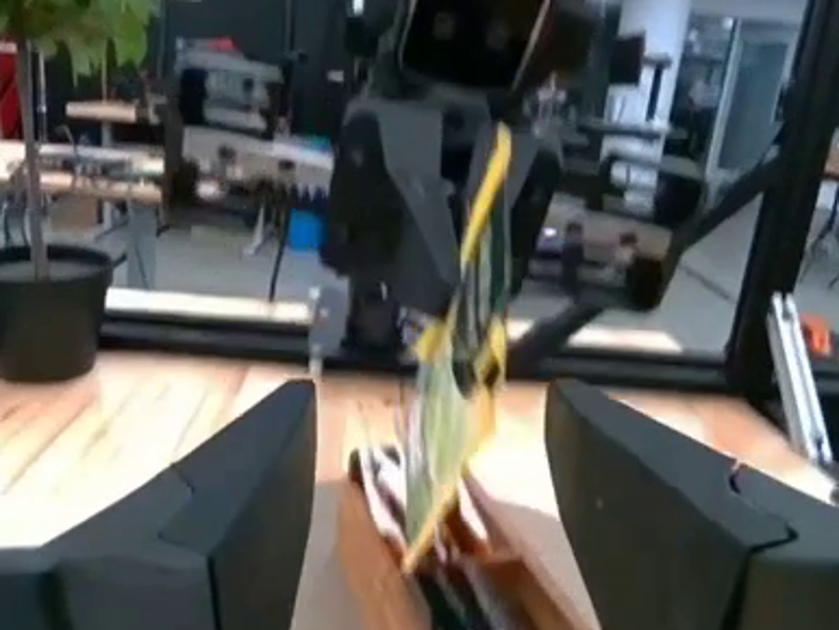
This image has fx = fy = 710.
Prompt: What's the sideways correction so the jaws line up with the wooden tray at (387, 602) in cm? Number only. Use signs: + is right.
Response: -0.3

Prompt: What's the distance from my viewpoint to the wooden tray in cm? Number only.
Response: 31.6

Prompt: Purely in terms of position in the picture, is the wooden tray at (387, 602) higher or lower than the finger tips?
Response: lower

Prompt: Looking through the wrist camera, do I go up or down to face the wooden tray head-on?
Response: down

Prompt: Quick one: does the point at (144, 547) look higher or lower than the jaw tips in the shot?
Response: lower

